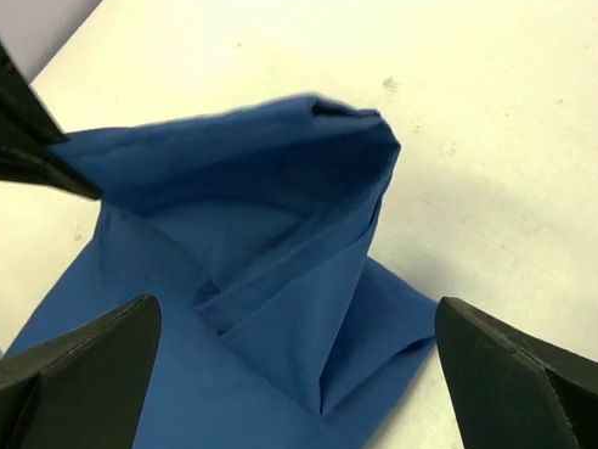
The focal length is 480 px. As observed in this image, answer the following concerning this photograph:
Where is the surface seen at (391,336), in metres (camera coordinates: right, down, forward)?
(0.060, 0.072, 0.306)

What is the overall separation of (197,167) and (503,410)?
196mm

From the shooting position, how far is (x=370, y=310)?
31.6 cm

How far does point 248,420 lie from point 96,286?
0.566ft

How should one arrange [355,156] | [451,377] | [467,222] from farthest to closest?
[467,222]
[355,156]
[451,377]

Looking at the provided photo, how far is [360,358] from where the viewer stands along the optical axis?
0.982 feet

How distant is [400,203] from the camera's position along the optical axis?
374 mm

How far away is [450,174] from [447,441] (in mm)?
190

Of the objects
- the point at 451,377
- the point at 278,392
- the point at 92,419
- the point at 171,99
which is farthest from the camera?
the point at 171,99

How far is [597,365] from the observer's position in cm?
8.6

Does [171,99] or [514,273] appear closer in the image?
[514,273]

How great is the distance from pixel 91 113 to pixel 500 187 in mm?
450

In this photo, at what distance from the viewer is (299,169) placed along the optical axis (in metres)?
0.260

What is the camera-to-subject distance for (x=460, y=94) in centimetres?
39.5

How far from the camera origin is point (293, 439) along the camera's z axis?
0.971 feet

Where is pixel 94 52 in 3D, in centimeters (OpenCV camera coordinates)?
(-25.5, -21.3, 60.4)

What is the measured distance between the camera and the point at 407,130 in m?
0.398

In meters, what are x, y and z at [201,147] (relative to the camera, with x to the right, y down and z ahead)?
(-0.048, -0.037, 0.237)

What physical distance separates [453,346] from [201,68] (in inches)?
18.05

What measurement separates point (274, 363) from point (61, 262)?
302 mm

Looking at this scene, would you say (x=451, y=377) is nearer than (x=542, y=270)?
Yes

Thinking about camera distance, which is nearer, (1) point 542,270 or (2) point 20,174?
(2) point 20,174

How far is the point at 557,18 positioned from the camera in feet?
1.289
